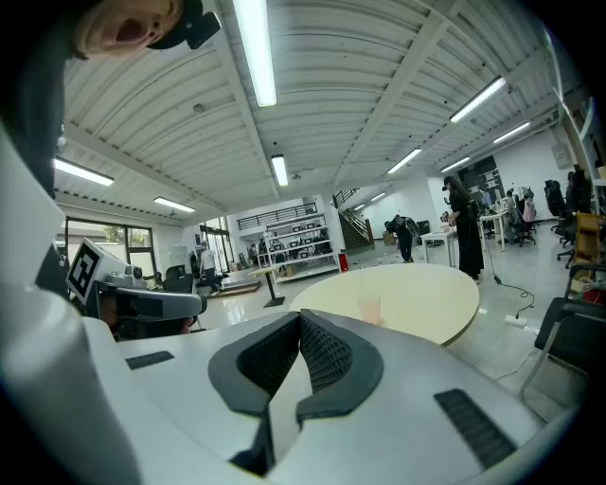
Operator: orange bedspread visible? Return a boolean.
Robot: false
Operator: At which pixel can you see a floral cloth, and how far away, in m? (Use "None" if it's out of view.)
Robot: None
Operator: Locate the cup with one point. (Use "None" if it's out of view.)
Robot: (368, 309)
